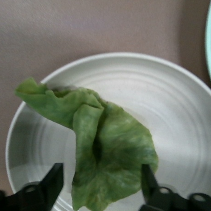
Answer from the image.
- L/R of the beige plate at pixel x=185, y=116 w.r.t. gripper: right
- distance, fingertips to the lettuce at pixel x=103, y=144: 3.6 centimeters
